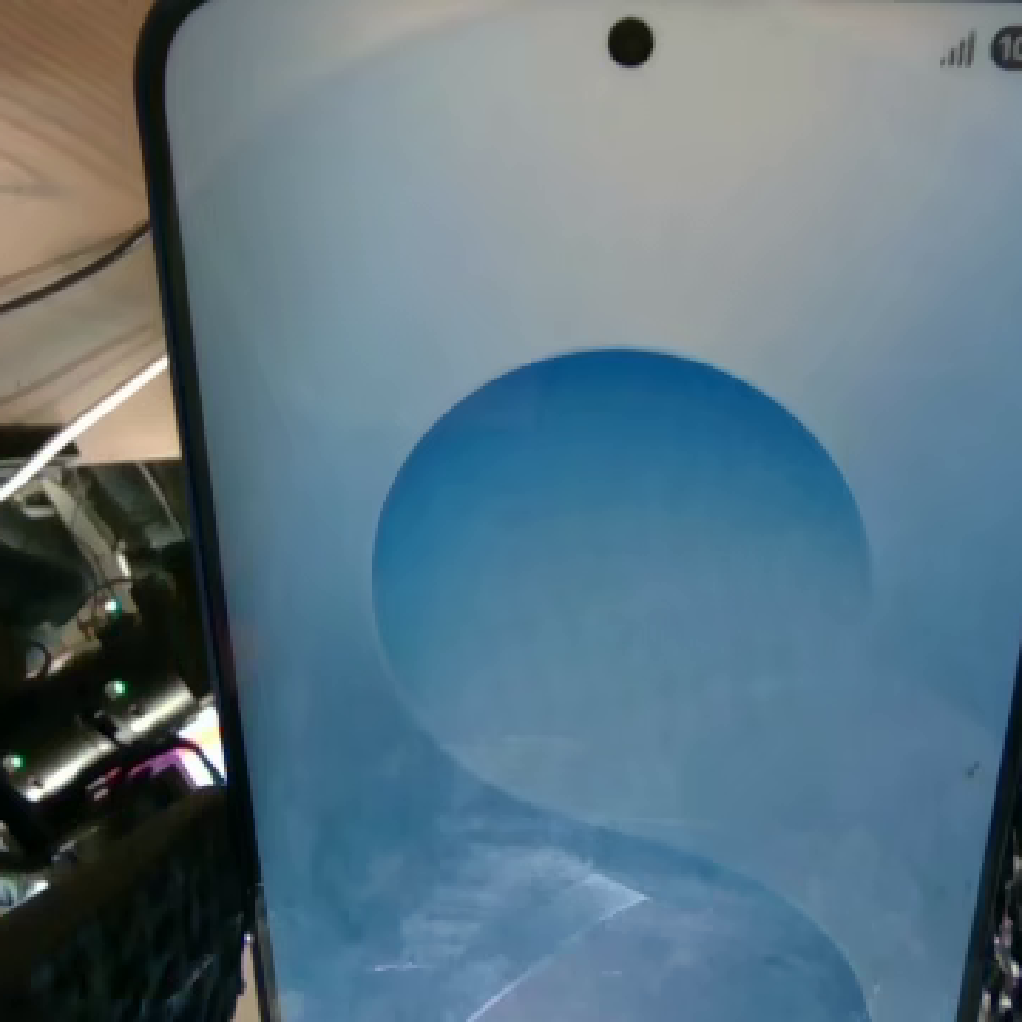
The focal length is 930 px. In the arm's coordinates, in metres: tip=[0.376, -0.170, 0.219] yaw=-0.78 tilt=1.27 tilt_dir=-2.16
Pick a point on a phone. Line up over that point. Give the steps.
Phone: at (637, 271)
Where the gripper would land: (619, 838)
Error right in the picture ≈ 0.028 m
Error up in the picture ≈ 0.017 m
Picture right, in the arm's axes = (cos(yaw), sin(yaw)) = (cos(-0.78), sin(-0.78)) = (0.711, -0.703)
Picture up, in the arm's axes = (-sin(yaw), cos(yaw)) = (0.703, 0.711)
Move = error right * picture right + error up * picture up = 0.028 * (0.711, -0.703) + 0.017 * (0.703, 0.711) = (0.032, -0.008) m
New position = tip + move = (0.376, -0.170) + (0.032, -0.008) = (0.408, -0.178) m
Distance to move = sqrt(0.032^2 + (-0.008)^2) = 0.033 m
Lined up to begin with (within 0.02 m)? 0.033 >= 0.02, so no
